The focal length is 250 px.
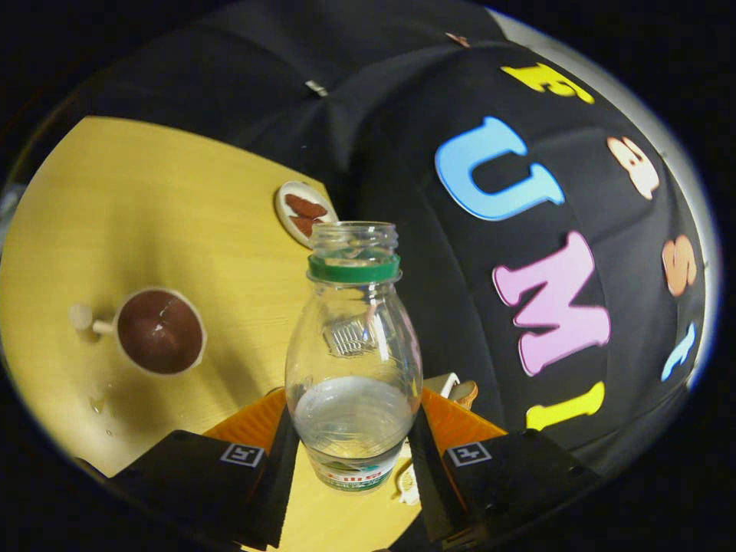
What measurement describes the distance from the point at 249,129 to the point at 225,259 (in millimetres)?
751

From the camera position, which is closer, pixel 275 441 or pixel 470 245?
pixel 275 441

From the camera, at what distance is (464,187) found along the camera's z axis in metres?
0.573

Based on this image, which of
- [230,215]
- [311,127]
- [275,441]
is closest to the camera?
[275,441]

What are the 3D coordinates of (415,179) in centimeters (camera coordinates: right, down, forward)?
(13.2, -30.0, 62.8)

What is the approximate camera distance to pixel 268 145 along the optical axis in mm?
804

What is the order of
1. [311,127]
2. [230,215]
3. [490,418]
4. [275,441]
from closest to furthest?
[275,441] → [230,215] → [490,418] → [311,127]

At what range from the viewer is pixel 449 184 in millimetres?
588

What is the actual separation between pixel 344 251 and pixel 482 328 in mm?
582

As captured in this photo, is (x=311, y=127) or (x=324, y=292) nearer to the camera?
(x=324, y=292)

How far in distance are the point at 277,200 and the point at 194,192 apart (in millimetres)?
204

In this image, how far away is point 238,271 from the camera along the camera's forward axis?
384 mm

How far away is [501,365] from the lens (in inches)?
21.39

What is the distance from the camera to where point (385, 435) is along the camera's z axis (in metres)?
0.088

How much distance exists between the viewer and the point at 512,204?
0.524 metres

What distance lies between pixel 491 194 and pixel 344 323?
2.009ft

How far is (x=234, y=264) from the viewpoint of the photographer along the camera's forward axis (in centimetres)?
38.5

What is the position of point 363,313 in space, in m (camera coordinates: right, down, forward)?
(-0.002, 0.015, 0.088)

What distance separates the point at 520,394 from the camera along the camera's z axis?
1.701 ft

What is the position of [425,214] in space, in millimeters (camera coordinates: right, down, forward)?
(148, -183, 619)

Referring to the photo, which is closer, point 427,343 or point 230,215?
point 230,215

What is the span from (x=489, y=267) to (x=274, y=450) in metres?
0.595

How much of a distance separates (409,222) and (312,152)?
1.631ft
